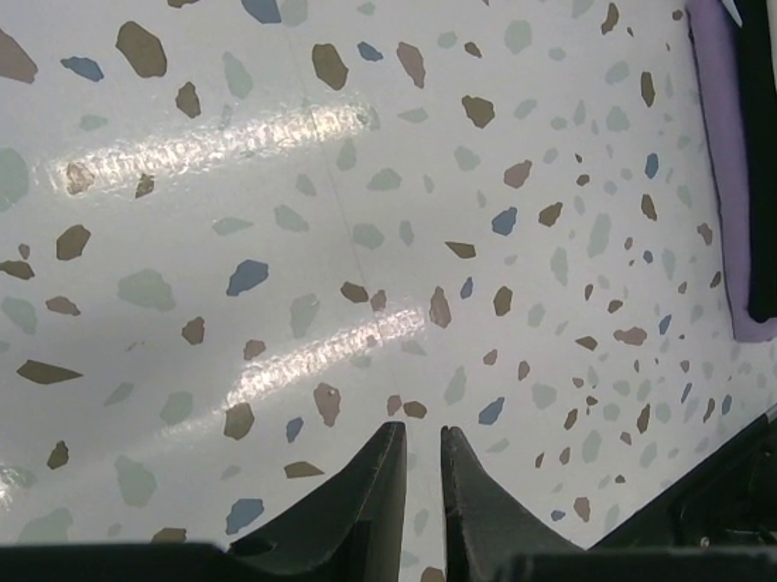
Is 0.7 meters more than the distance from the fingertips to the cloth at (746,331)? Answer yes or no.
Yes

